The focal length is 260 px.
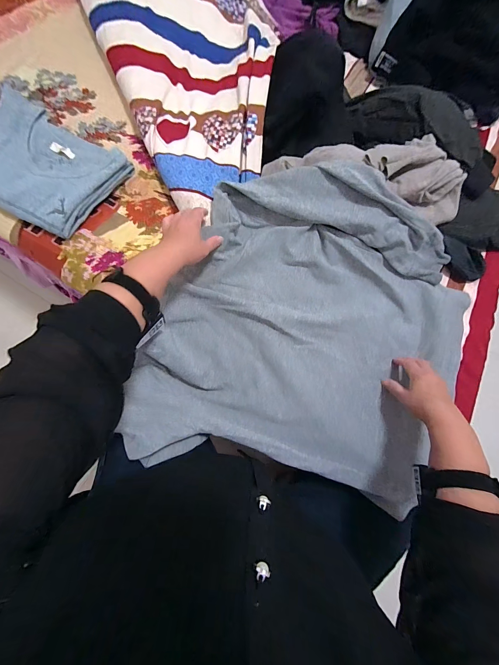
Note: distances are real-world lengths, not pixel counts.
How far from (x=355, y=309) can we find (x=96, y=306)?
433mm

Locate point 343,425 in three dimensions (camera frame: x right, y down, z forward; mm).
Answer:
(163, 163, 460)

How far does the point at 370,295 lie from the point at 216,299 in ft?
0.979

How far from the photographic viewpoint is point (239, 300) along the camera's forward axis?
0.466 metres

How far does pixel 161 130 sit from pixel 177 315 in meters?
0.415

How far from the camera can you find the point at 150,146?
22.47 inches

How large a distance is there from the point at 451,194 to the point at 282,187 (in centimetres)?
34.2

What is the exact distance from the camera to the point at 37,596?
29.3 centimetres

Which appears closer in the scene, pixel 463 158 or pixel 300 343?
pixel 300 343

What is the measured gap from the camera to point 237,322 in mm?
484

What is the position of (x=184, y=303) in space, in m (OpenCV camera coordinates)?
(-0.120, -0.054, 0.484)

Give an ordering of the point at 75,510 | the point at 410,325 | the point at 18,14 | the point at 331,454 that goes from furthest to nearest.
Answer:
1. the point at 18,14
2. the point at 410,325
3. the point at 331,454
4. the point at 75,510

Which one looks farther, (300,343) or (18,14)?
(18,14)

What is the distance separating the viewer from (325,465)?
1.522 feet

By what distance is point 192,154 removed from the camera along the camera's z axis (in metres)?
0.536

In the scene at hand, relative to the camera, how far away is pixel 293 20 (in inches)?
29.60

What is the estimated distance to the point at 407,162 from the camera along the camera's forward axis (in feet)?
1.472

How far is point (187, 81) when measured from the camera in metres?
0.612

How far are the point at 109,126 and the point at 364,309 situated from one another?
2.363 ft

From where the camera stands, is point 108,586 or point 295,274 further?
point 295,274

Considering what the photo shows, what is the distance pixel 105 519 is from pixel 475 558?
0.444m

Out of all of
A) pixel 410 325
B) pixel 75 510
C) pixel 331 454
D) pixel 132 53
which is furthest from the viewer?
pixel 132 53

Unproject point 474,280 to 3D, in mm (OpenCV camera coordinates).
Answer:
(463, -108, 544)
